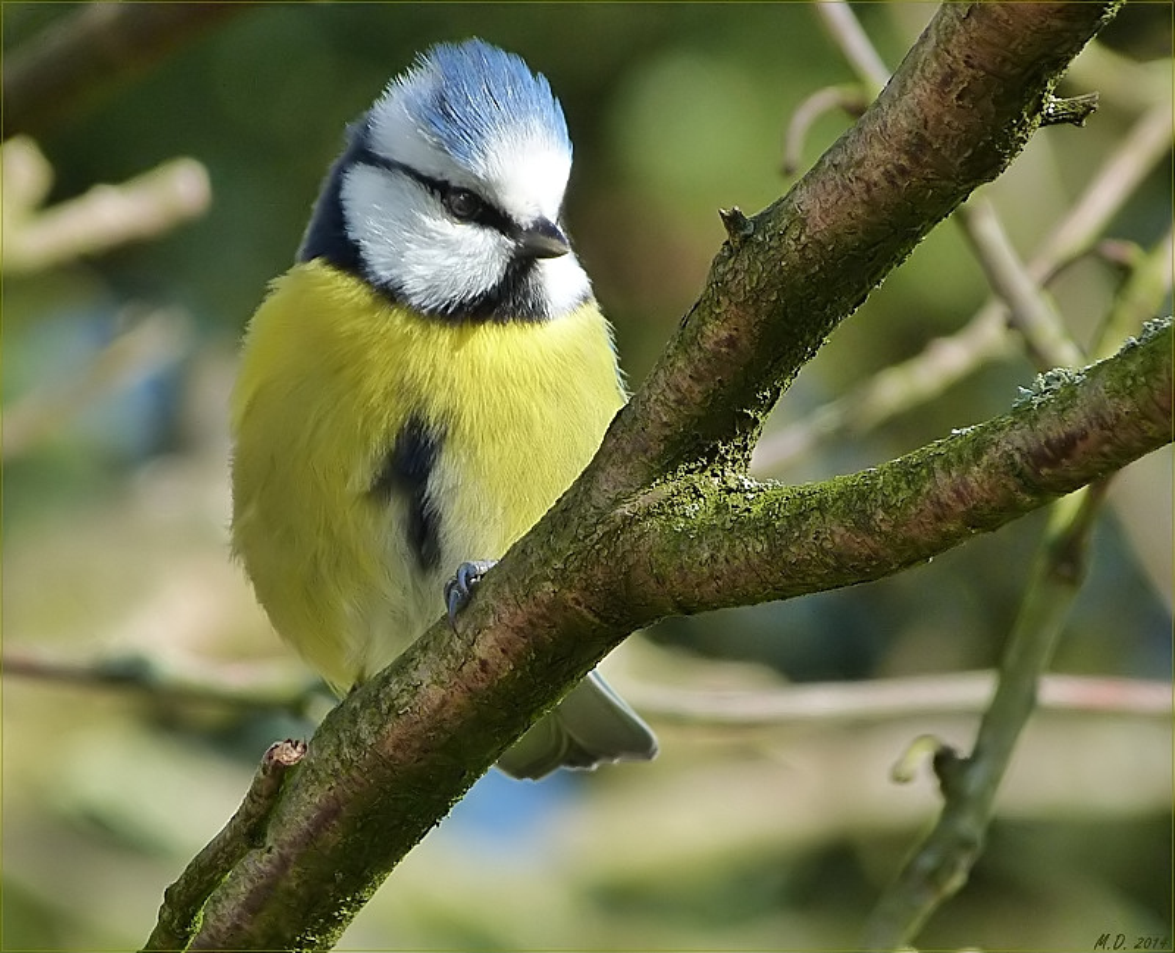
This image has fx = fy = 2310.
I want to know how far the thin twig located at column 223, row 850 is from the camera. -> Approx. 259 millimeters.
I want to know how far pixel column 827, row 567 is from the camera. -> Approx. 218 millimeters.
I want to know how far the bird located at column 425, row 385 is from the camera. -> Approx. 324 millimeters.
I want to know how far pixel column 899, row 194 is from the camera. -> Approx. 221 millimeters.
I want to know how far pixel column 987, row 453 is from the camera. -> Approx. 210 millimeters.
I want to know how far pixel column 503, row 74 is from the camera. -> Approx. 344 millimeters.
